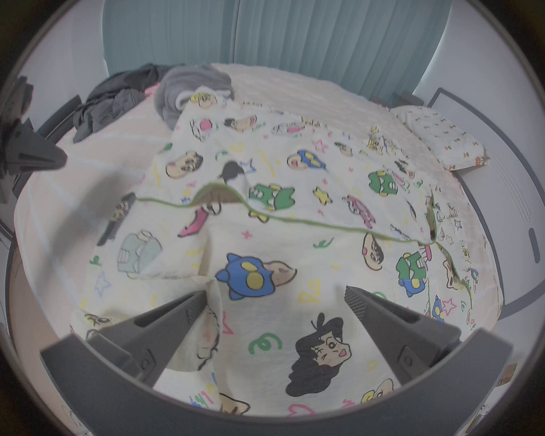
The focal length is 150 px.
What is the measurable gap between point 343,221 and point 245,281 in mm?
104

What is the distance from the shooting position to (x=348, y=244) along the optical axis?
0.128 m

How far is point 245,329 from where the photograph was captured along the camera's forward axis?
0.086 metres

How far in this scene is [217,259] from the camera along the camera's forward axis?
10.8 cm

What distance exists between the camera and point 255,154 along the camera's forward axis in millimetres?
166

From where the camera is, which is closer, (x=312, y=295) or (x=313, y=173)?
(x=312, y=295)

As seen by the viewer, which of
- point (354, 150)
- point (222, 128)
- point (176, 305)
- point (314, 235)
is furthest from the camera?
point (354, 150)

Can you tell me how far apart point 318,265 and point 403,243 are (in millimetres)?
122

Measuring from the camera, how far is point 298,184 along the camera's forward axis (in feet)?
0.482

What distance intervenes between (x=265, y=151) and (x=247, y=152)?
0.86 inches

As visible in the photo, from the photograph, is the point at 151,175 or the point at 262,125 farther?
the point at 262,125

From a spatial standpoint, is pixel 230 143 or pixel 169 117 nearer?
pixel 230 143

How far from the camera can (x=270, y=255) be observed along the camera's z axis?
0.384 feet

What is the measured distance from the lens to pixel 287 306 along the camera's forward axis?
9.8cm

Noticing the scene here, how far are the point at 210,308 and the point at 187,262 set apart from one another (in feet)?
0.121

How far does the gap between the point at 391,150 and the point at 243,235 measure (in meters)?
0.417

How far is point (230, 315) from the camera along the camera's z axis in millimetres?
89

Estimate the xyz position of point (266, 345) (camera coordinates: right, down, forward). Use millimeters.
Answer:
(-4, 87, 81)

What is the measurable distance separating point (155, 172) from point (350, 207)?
22.4 centimetres

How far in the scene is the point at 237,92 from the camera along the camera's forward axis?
32.0 centimetres

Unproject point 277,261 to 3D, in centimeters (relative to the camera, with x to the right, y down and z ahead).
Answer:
(0.4, 3.5, 11.5)

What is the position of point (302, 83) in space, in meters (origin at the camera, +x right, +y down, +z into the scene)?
(0.144, -0.653, 0.549)

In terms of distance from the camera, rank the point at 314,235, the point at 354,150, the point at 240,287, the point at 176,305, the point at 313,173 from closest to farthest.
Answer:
1. the point at 176,305
2. the point at 240,287
3. the point at 314,235
4. the point at 313,173
5. the point at 354,150
